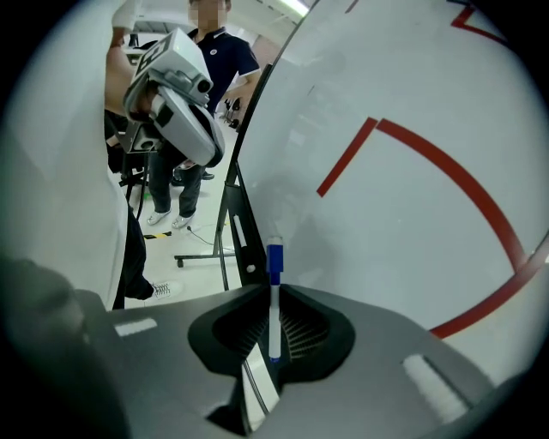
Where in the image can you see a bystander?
(210, 64)

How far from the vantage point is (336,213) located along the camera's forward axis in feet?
0.336

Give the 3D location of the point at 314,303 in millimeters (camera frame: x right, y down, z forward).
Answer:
(24, 51, 69)

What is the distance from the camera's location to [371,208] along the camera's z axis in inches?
3.07

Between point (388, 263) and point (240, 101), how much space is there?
388.9 cm

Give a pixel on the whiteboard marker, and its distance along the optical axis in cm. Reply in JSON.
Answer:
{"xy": [274, 300], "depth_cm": 10.6}

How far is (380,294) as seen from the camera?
0.066m

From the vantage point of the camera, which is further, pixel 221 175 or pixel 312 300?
pixel 221 175

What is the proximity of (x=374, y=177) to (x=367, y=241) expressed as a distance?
0.046m

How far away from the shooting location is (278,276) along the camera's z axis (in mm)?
113

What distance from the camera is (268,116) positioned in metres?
0.223

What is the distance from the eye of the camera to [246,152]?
0.322m

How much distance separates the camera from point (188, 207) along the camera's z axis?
3.054ft

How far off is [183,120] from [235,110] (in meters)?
3.722

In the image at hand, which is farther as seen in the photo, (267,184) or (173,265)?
(173,265)

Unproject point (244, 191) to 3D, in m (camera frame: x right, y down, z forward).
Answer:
(-0.072, -0.067, 0.303)

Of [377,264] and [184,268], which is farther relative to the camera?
[184,268]

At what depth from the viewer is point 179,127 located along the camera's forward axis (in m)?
0.087

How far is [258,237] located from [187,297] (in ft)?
2.852
